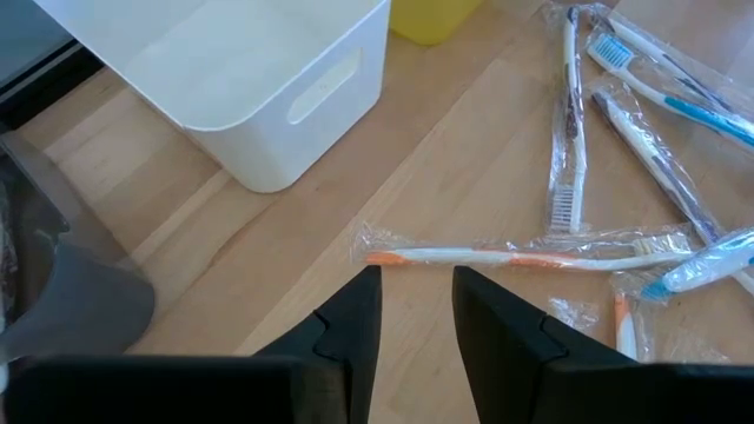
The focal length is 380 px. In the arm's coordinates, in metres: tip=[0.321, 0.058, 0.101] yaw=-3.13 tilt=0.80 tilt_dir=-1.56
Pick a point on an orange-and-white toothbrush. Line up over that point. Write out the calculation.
Orange-and-white toothbrush: at (517, 254)
Where the gripper would land: (400, 338)
Offset right in the image ≈ 0.068 m
Offset up in the image ≈ 0.043 m
Image right, in the arm's axes = (cos(yaw), sin(yaw)) = (cos(-3.13), sin(-3.13)) = (-1.000, -0.012)
Image up, in the arm's axes = (-sin(yaw), cos(yaw)) = (0.012, -1.000)
Move = offset right * image right + offset up * image up = 0.068 * (-1.000, -0.012) + 0.043 * (0.012, -1.000) = (-0.067, -0.044) m
New position = tip + move = (0.321, 0.058) + (-0.067, -0.044) = (0.254, 0.014) m
Length of the move = sqrt((-0.067)^2 + (-0.044)^2) = 0.080 m
Lined up before moving (within 0.02 m)? 0.080 >= 0.02, so no
